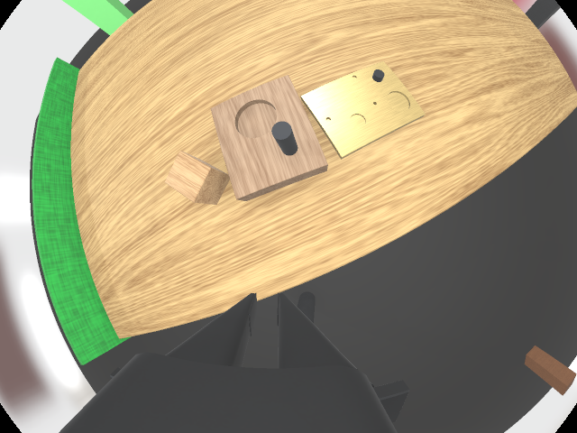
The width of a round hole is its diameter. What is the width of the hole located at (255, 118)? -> 5 centimetres
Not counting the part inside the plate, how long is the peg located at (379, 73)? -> 1 centimetre
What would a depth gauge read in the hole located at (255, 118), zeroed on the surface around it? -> 1 centimetre
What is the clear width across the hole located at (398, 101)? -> 4 centimetres
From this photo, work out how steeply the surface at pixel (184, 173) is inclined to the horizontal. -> 0 deg
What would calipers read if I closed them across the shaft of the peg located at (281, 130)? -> 2 centimetres
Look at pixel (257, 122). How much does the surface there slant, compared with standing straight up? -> 90 deg
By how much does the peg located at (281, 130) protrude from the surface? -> 5 centimetres
